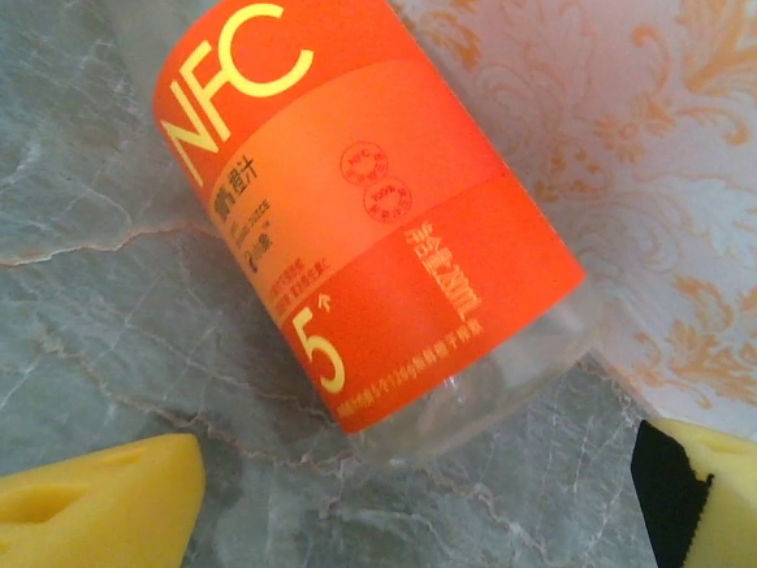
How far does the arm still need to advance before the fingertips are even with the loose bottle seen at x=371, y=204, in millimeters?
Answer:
Something like 6 mm.
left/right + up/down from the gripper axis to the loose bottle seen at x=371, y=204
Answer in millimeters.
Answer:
Go 7 mm left and 45 mm up.
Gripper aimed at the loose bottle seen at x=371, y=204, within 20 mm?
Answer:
No.
